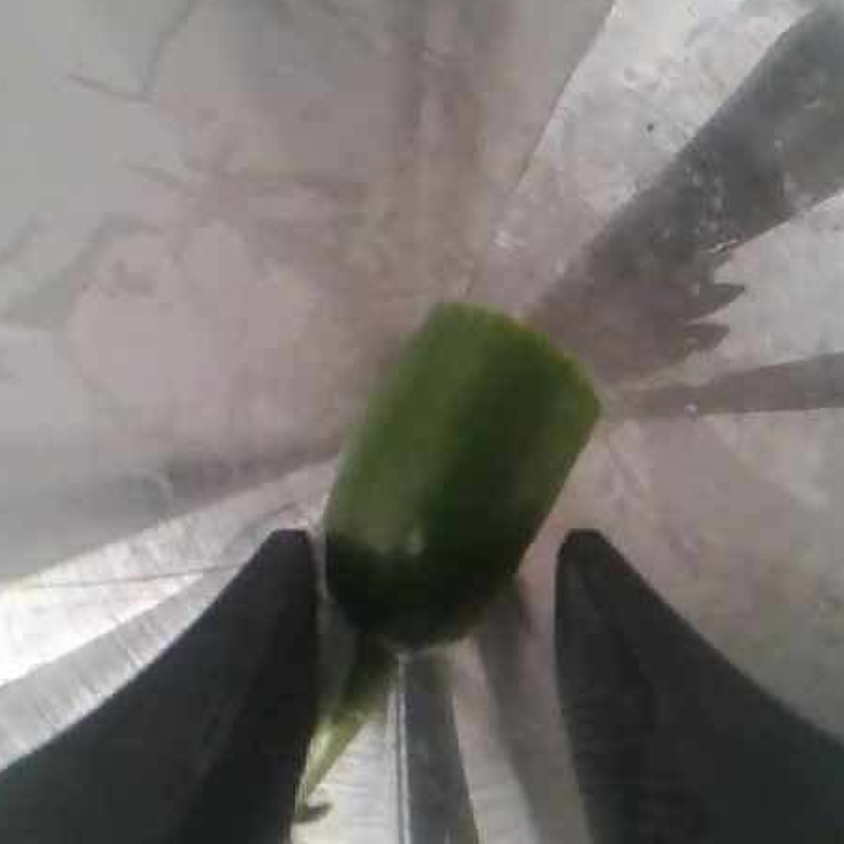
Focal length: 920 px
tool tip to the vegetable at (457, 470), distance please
about 0.7 inches
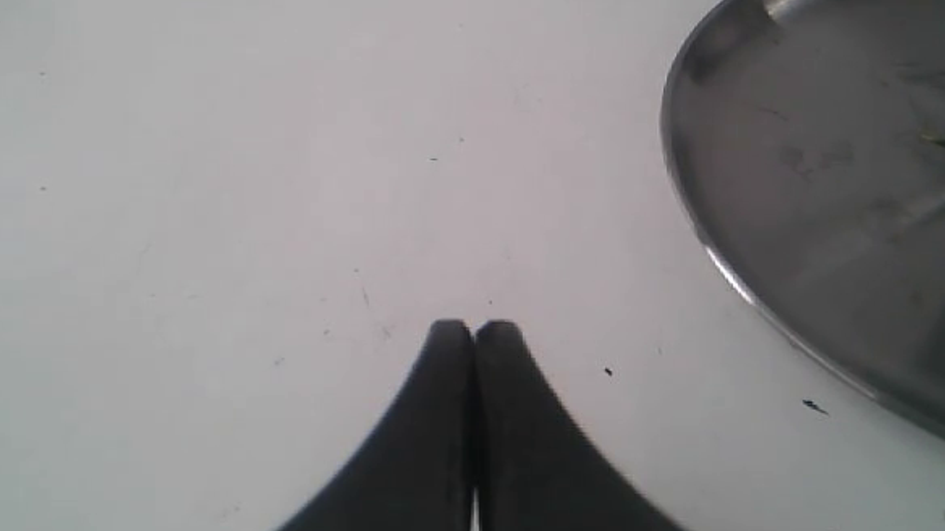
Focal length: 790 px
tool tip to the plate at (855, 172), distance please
about 8.7 inches
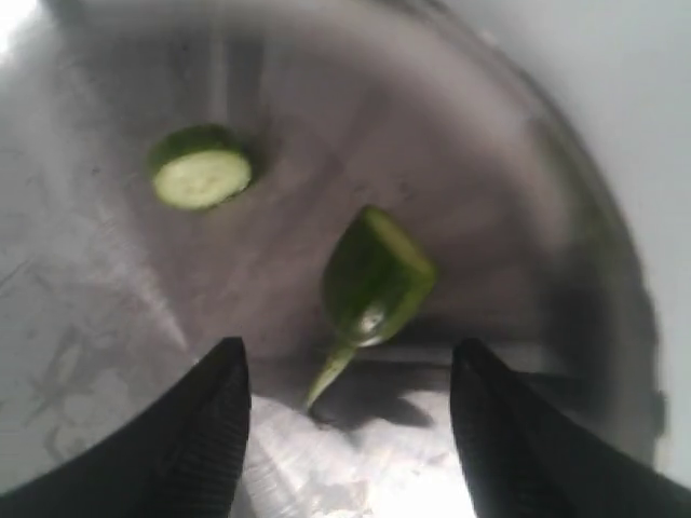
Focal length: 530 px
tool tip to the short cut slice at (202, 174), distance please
about 2.6 inches
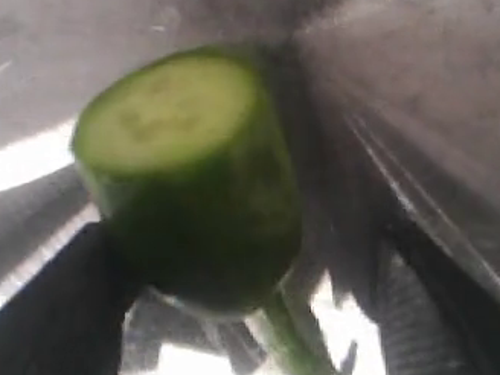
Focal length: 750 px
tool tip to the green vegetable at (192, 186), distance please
about 1.2 inches
